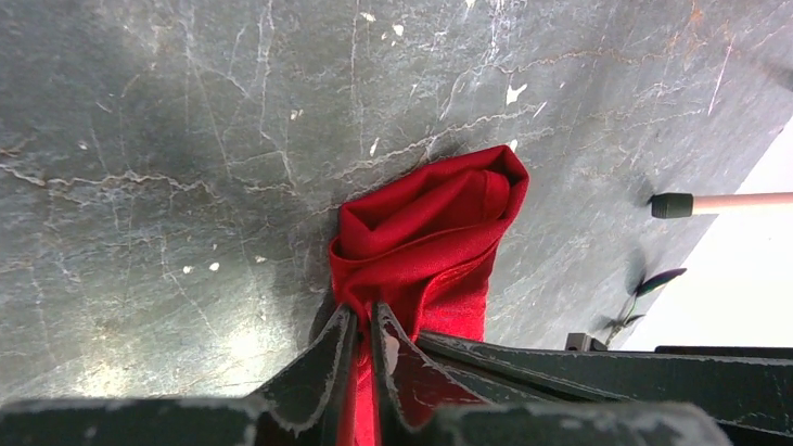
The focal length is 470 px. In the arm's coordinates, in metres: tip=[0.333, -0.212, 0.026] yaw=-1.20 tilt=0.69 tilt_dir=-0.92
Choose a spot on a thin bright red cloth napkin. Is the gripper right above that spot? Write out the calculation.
Thin bright red cloth napkin: pixel (413, 245)
Where the gripper would land: (330, 282)
Gap right in the image ≈ 0.020 m
Gap up in the image ≈ 0.017 m
Image right, in the arm's axes = (cos(yaw), sin(yaw)) = (cos(-1.20), sin(-1.20)) = (0.362, -0.932)
Image up, in the arm's axes = (-sin(yaw), cos(yaw)) = (0.932, 0.362)
Move = gap right × image right + gap up × image up = 0.020 × (0.362, -0.932) + 0.017 × (0.932, 0.362) = (0.023, -0.012) m
Target = tip + move = (0.333, -0.212) + (0.023, -0.012) = (0.356, -0.224) m
Distance to move = √(0.023² + (-0.012)²) = 0.026 m
Lined up (within 0.02 m)? 0.026 ≥ 0.02, so no
